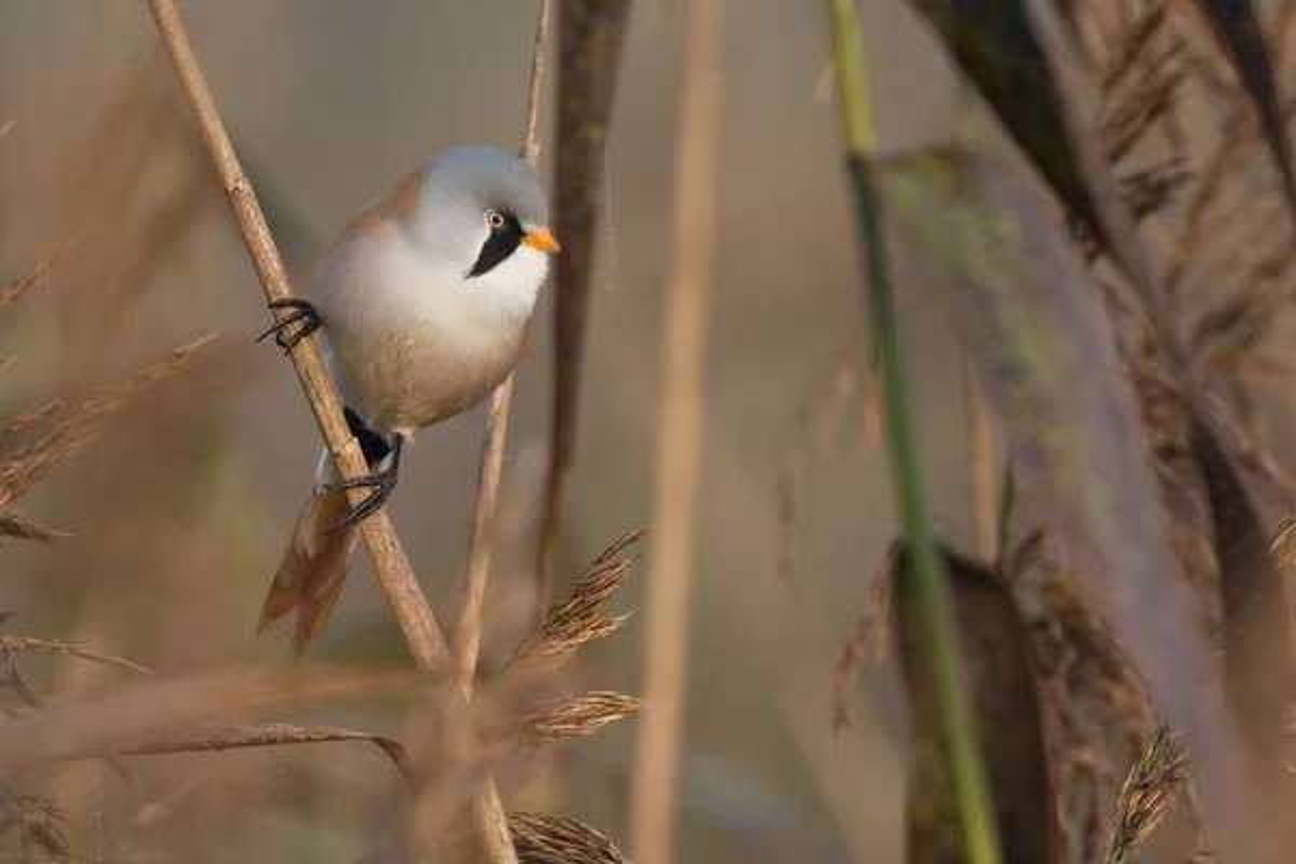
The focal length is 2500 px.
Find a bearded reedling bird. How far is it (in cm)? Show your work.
Pixel: (409, 338)
Endpoints: (258, 631), (495, 147)
Size in the image = √((495 − 258)² + (631 − 147)²) = 539 px
Actual size ≈ 12.8 cm
Distance = focal length × actual size / size in the image = 2500 × 12.8 / 539 = 59.4 cm
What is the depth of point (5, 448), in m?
0.429
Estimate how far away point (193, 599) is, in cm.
48.6
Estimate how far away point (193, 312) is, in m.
0.583
